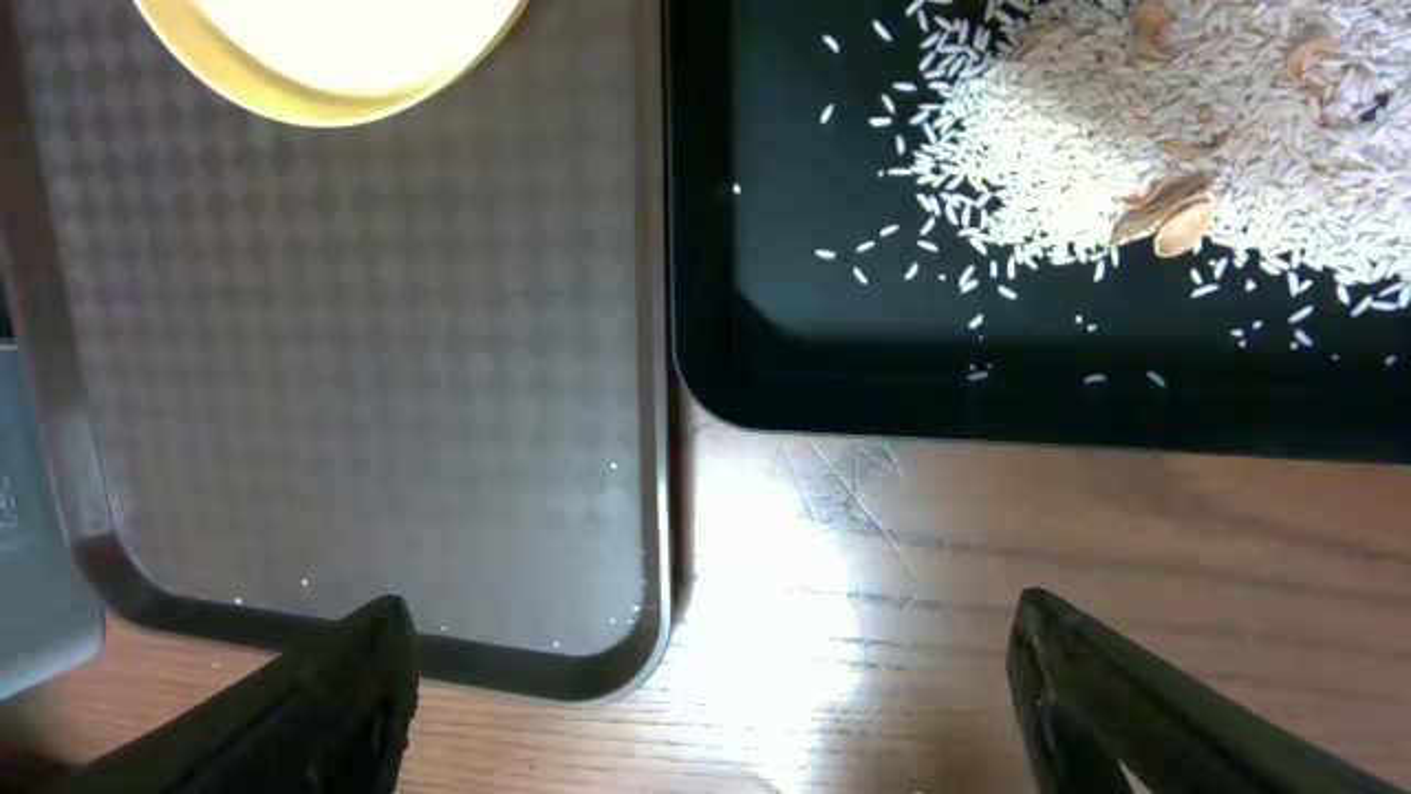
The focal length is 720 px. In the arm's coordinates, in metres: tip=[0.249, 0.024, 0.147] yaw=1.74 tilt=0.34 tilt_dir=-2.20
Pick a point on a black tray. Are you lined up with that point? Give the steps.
Black tray: pixel (885, 362)
Going straight down, the gripper lands at: (798, 439)
Gap right in the image: about 0.023 m
Gap up in the image: about 0.018 m
Image right, in the arm's axes = (cos(yaw), sin(yaw)) = (cos(1.74), sin(1.74)) = (-0.168, 0.986)
Image up, in the arm's axes = (-sin(yaw), cos(yaw)) = (-0.986, -0.168)
Move = gap right * image right + gap up * image up = 0.023 * (-0.168, 0.986) + 0.018 * (-0.986, -0.168) = (-0.022, 0.020) m
Target = tip + move = (0.249, 0.024) + (-0.022, 0.020) = (0.227, 0.044) m
Length of the move = sqrt((-0.022)^2 + 0.020^2) = 0.030 m
Lined up (within 0.02 m)? 0.030 >= 0.02, so no
